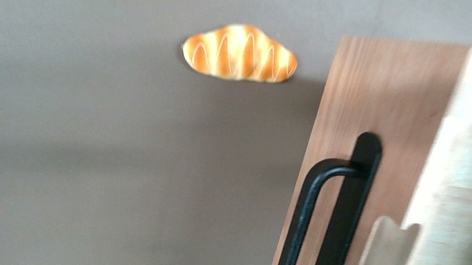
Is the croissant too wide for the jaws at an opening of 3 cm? Yes.
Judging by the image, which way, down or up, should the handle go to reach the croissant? Up.
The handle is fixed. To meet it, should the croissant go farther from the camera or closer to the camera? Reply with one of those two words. Closer.
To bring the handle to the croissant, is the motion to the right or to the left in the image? Left.
